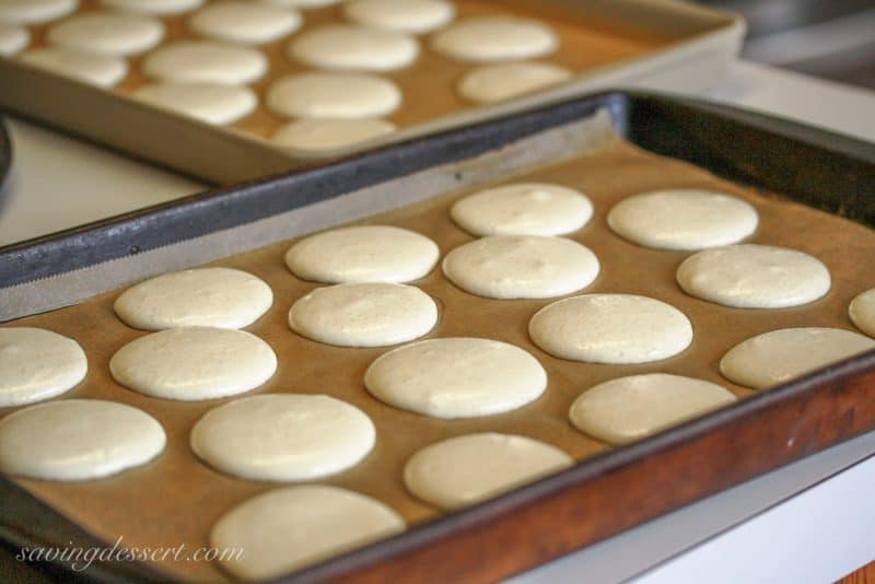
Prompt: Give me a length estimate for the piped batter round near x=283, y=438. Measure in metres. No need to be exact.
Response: ~0.04 m

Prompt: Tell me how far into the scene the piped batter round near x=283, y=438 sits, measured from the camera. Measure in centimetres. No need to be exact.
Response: ~47 cm

